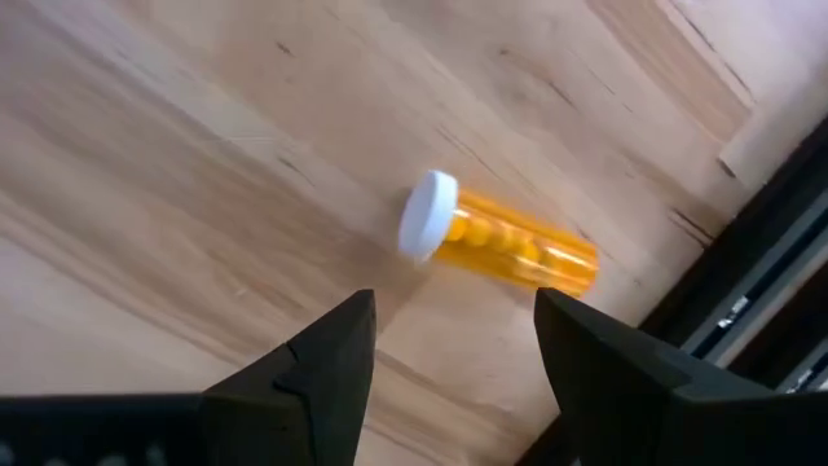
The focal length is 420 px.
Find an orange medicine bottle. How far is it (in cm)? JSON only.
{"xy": [510, 249], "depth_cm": 13.3}
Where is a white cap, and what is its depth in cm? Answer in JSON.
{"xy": [427, 212], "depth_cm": 11.8}
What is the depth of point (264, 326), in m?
0.145
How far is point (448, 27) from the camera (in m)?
0.130
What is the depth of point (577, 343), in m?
0.083
